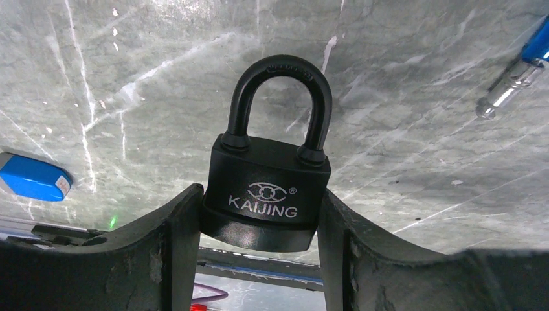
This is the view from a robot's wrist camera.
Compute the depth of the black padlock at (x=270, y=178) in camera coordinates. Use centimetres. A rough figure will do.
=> 12 centimetres
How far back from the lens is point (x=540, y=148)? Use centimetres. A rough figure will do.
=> 17 centimetres
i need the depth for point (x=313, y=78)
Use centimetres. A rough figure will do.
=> 11 centimetres
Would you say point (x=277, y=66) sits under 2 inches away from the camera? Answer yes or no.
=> No
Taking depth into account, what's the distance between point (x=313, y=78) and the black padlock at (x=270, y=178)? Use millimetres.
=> 44 millimetres
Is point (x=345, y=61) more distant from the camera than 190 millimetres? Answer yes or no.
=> No
